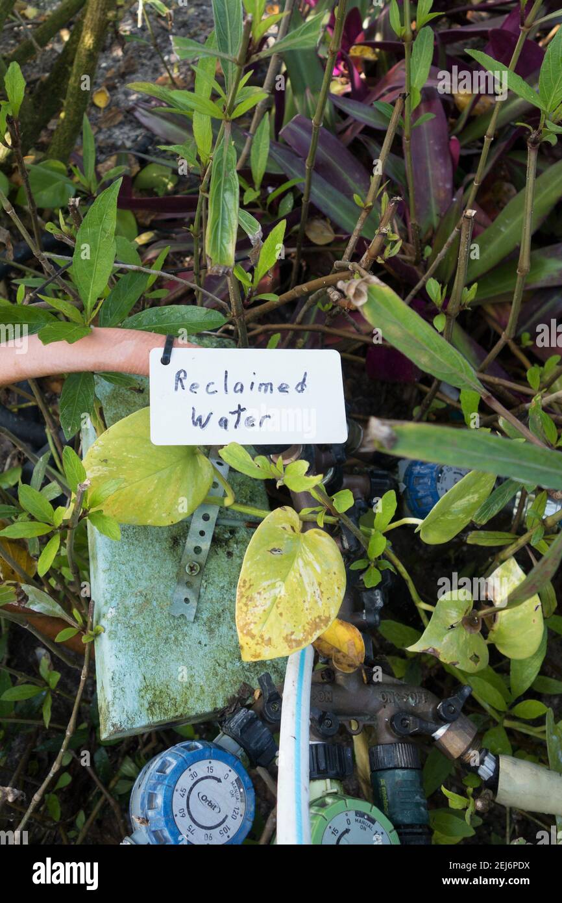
How much is the width of the thin plant stem located at column 522, row 253 (cm)?
0.5 cm

I need to know which of the thin plant stem located at column 522, row 253 and the white pvc pipe located at column 295, row 752 is farther from the camera.
the thin plant stem

From the camera, how far is the green metal plate (cm)?
51.2 cm

